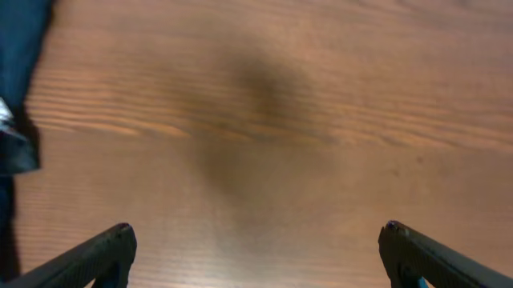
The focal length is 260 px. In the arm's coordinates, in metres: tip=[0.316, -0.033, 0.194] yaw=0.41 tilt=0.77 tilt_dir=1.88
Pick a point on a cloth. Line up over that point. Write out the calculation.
Cloth: at (24, 13)
Going straight down, the gripper lands at: (238, 230)
Gap right in the image ≈ -0.282 m
Gap up in the image ≈ 0.258 m
Image right, in the arm's axes = (cos(yaw), sin(yaw)) = (cos(0.41), sin(0.41)) = (0.917, 0.399)
Image up, in the arm's axes = (-sin(yaw), cos(yaw)) = (-0.399, 0.917)
Move = gap right × image right + gap up × image up = -0.282 × (0.917, 0.399) + 0.258 × (-0.399, 0.917) = (-0.362, 0.124) m
Target = tip + move = (0.316, -0.033) + (-0.362, 0.124) = (-0.046, 0.091) m
Length of the move = √((-0.362)² + 0.124²) = 0.383 m
Already lined up (within 0.02 m)? 0.383 ≥ 0.02, so no
